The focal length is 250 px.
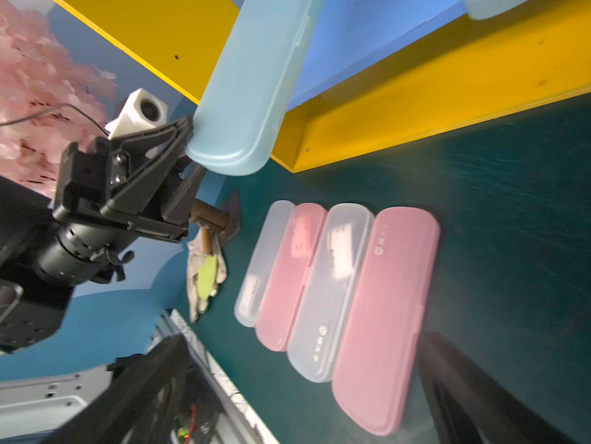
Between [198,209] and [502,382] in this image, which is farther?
[198,209]

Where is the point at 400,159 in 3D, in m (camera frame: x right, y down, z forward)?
(0.151, -0.085, 0.354)

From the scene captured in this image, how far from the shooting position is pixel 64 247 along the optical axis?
0.215 meters

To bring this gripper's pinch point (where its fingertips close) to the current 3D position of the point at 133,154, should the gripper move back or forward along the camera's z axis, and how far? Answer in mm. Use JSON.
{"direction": "forward", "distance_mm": 102}

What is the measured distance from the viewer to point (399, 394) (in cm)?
24.7

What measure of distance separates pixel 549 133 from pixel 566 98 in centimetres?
3.8

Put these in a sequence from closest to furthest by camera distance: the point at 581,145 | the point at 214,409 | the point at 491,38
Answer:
the point at 581,145 < the point at 491,38 < the point at 214,409

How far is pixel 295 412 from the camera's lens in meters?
0.333

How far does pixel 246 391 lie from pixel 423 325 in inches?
11.53

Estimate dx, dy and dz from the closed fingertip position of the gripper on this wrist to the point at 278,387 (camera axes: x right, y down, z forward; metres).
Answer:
(-0.025, 0.173, 0.268)

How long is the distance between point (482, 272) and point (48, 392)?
0.575 metres

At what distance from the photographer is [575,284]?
198 mm

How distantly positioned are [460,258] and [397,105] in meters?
0.237

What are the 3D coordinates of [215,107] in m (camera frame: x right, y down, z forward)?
(-0.062, -0.083, 0.189)

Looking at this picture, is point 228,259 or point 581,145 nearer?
point 581,145

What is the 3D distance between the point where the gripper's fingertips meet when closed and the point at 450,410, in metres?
0.053

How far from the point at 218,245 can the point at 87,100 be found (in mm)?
368

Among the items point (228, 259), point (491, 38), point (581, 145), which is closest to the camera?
point (581, 145)

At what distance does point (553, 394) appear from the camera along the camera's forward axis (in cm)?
19.0

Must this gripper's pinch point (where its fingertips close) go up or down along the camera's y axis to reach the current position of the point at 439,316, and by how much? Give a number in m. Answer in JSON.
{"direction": "down", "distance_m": 0.043}

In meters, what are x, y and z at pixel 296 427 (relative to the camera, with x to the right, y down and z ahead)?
(0.001, 0.239, 0.325)

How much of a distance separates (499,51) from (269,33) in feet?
0.970

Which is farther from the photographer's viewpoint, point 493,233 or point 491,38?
point 491,38

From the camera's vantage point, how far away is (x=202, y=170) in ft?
0.709

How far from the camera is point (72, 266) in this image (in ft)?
0.738

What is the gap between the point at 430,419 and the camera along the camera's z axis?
0.235 m

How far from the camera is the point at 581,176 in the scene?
21.5 centimetres
